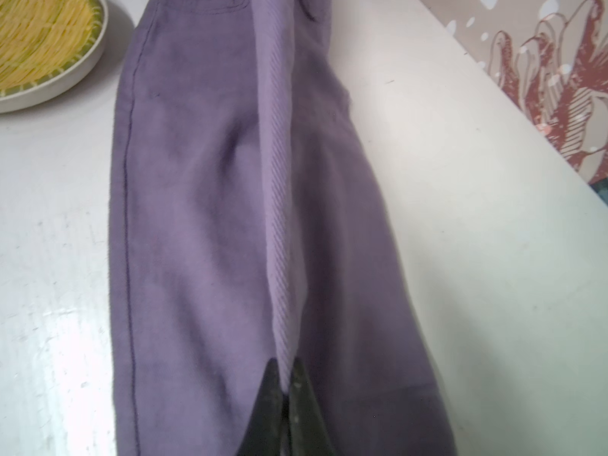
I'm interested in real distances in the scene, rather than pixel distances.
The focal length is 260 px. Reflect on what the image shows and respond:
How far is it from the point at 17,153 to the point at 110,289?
0.478 ft

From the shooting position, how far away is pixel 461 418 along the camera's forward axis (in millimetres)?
196

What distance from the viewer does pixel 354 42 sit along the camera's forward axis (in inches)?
13.30

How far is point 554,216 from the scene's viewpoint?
291 mm

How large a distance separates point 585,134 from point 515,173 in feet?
0.41

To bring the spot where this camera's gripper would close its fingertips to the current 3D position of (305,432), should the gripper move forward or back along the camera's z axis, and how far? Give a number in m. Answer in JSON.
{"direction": "back", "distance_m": 0.033}

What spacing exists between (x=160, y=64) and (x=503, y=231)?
37.9 centimetres

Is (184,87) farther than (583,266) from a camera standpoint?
No

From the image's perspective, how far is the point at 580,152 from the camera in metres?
0.35

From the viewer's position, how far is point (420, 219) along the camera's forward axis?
25.4 cm

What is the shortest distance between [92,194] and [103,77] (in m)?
0.12

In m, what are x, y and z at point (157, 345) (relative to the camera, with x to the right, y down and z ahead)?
(-0.096, 0.072, 0.160)

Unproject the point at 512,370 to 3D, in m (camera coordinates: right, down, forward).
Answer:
(0.165, 0.106, 0.218)

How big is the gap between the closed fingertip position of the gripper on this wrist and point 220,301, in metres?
0.09

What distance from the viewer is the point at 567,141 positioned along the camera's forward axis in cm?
35.3

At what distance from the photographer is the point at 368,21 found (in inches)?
14.22

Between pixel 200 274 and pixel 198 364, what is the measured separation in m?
0.06

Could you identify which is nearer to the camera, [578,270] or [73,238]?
[73,238]

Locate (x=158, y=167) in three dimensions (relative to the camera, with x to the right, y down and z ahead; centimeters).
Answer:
(-12.7, -5.0, 21.2)

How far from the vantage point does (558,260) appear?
10.64 inches

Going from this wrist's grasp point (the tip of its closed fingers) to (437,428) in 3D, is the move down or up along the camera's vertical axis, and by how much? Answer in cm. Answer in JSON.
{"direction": "down", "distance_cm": 8.0}

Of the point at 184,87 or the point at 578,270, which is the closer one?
the point at 184,87

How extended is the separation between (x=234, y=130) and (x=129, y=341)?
0.566 ft

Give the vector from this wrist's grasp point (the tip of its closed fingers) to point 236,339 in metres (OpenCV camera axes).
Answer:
(-0.038, 0.018, 0.071)

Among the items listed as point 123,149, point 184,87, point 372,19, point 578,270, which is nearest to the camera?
point 123,149

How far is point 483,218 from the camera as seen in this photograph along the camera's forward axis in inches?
10.66

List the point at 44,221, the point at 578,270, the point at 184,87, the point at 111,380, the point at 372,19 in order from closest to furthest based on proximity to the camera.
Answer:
the point at 111,380 < the point at 44,221 < the point at 184,87 < the point at 578,270 < the point at 372,19
